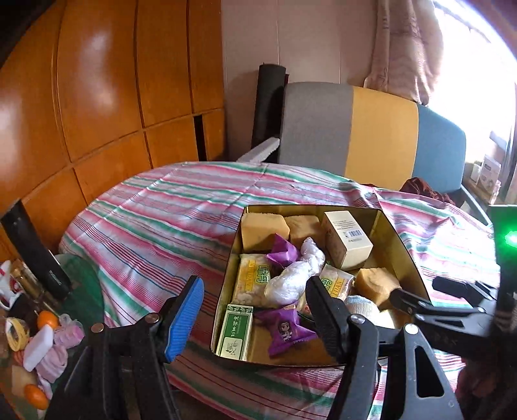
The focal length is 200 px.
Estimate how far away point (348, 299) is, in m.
0.21
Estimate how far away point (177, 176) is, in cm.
62.8
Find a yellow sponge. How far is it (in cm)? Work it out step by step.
Location: (259, 228)
Opposite edges: (241, 233), (288, 228)
Apparent size = sqrt((288 - 241)^2 + (233 - 228)^2) = 47 px
Physical size ≈ 7.8 cm
Distance = focal length * physical size / apparent size = 200 * 7.8 / 47 = 33.2 cm
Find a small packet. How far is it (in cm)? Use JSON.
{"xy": [282, 322], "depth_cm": 19.5}
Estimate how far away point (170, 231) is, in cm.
39.4
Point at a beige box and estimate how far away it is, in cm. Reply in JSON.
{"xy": [349, 245], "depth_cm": 26.6}
